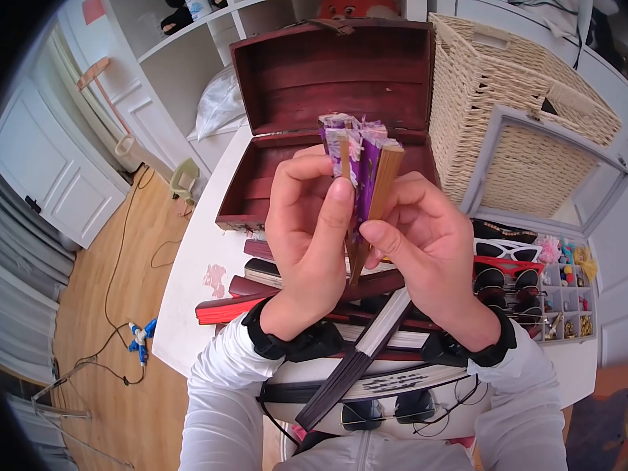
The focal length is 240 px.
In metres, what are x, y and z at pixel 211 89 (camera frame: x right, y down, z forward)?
(-0.345, -0.471, 0.624)

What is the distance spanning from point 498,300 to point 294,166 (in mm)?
321

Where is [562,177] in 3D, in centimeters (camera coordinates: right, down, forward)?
(40.3, -10.5, 22.6)

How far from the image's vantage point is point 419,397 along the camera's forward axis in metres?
0.250

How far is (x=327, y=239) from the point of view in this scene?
14.4 centimetres

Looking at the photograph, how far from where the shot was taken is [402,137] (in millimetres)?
417

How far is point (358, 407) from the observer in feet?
0.858

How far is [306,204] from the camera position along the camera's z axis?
0.552 feet

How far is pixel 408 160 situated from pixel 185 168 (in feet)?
4.453

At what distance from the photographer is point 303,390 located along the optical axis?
28.7cm

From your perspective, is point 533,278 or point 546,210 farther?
point 546,210

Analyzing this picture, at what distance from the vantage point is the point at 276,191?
0.145 meters

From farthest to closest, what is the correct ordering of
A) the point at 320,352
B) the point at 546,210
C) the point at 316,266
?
the point at 546,210 → the point at 320,352 → the point at 316,266

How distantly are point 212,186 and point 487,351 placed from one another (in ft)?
1.938

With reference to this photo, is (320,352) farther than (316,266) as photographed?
Yes

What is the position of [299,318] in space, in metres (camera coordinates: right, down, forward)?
(-0.012, 0.065, 0.182)

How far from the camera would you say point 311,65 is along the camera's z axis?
1.319 feet

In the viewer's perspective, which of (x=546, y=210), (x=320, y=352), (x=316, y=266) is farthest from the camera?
(x=546, y=210)

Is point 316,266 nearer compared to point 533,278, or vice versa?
point 316,266

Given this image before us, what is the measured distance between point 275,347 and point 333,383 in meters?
0.111

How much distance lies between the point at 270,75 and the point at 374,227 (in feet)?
1.575

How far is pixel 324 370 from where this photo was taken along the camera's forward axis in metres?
0.316

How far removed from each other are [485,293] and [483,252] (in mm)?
67
